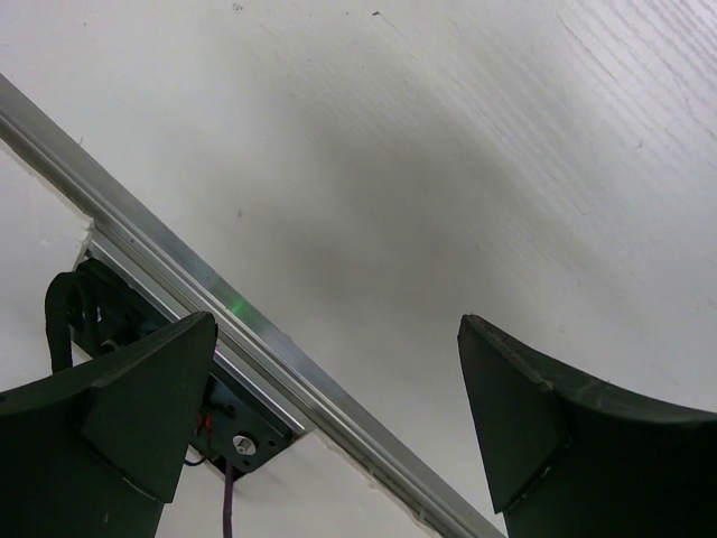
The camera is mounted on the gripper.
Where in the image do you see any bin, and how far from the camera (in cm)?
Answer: I'd need a view that shows the bin, and this one doesn't.
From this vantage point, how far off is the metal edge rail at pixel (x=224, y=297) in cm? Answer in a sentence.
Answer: The metal edge rail at pixel (x=224, y=297) appears at a camera distance of 29.1 centimetres.
